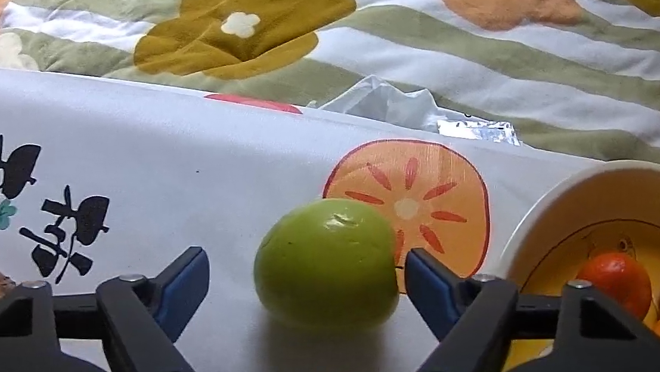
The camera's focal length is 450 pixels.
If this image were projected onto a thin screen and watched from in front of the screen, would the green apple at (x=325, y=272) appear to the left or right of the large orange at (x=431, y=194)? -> left
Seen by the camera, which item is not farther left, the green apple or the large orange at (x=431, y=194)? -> the large orange
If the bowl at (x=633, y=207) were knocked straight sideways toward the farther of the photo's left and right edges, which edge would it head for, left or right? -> left
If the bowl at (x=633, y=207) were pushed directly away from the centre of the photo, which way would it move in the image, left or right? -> right
